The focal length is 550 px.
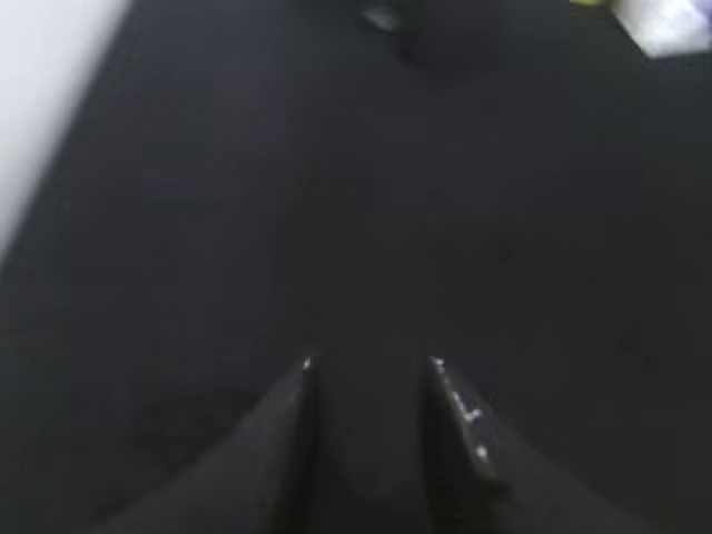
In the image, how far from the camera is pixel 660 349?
0.290 metres

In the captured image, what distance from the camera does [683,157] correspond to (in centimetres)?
37.0

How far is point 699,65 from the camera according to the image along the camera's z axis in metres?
0.424

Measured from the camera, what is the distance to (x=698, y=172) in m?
0.361

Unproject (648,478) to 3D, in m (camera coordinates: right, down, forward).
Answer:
(0.134, 0.105, 0.253)

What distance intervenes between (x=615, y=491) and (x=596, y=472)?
0.034ft

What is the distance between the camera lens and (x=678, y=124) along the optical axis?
1.273ft

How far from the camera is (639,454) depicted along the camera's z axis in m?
0.260

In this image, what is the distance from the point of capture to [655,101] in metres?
0.401

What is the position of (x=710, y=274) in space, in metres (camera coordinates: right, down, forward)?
(0.203, 0.015, 0.316)

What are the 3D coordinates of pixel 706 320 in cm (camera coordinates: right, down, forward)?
(19.0, 3.9, 30.0)

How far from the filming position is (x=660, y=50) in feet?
1.423

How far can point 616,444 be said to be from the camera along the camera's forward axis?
262 mm
